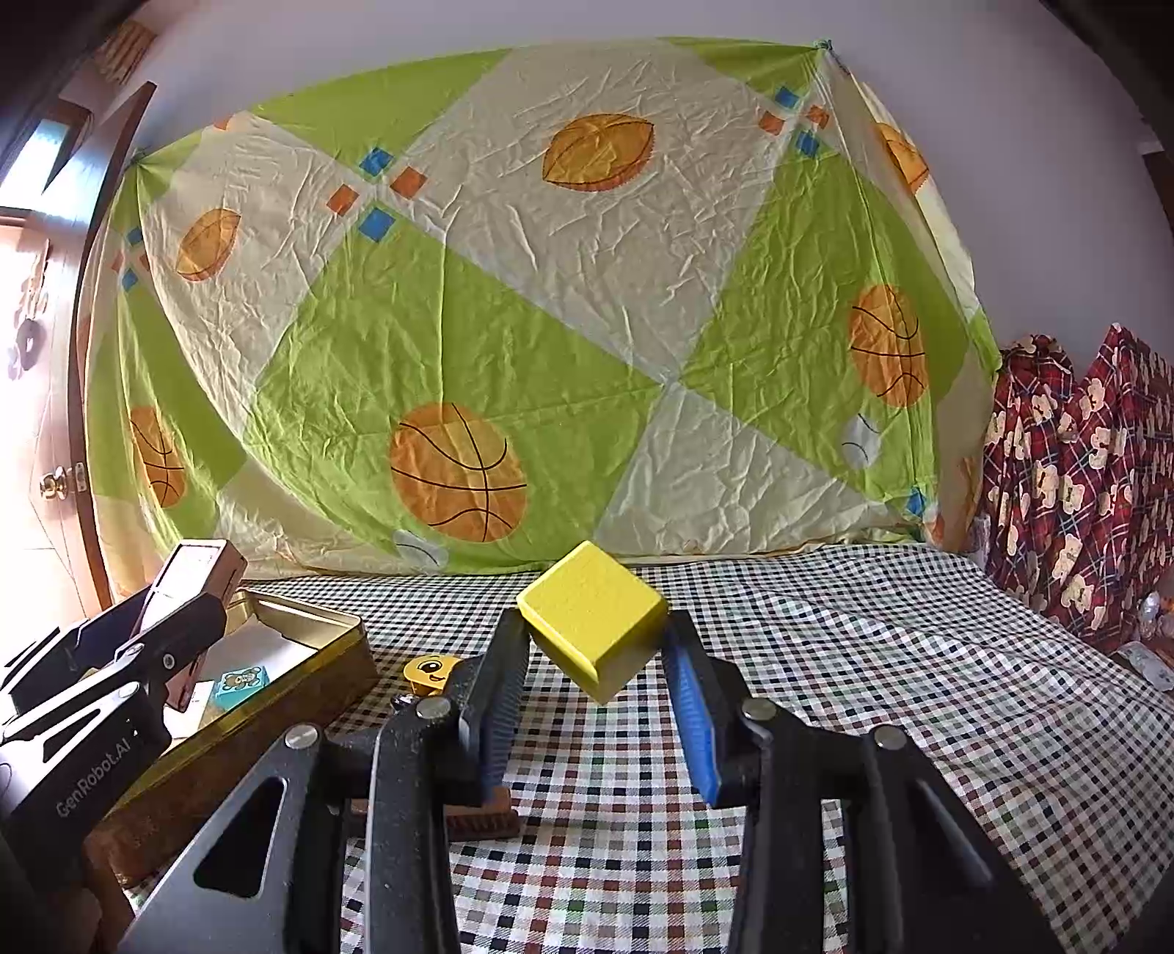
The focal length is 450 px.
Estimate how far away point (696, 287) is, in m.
0.446
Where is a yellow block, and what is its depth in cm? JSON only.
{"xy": [596, 617], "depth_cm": 10.2}
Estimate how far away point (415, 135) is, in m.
0.384
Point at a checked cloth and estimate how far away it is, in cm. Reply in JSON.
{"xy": [919, 647], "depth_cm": 28.1}
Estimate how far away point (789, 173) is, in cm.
41.6
